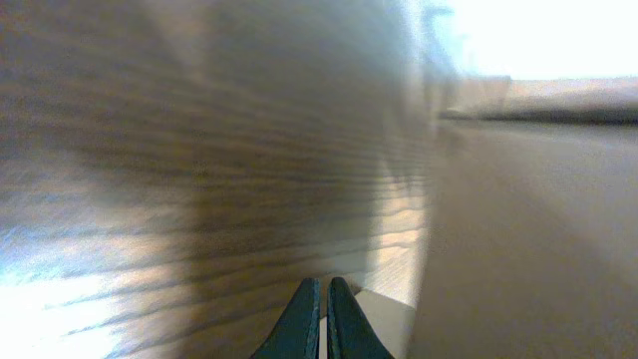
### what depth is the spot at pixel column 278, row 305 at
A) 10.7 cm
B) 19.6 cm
B)

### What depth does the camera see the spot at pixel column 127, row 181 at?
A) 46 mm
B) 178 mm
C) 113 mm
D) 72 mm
C)

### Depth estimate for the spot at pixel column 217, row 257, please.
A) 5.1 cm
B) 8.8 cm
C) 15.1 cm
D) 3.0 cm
C)

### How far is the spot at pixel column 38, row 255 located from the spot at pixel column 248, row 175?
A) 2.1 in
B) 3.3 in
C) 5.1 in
B)

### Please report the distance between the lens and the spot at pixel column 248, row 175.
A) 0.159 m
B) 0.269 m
A)

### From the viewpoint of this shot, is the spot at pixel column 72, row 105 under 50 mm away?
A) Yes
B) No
B)

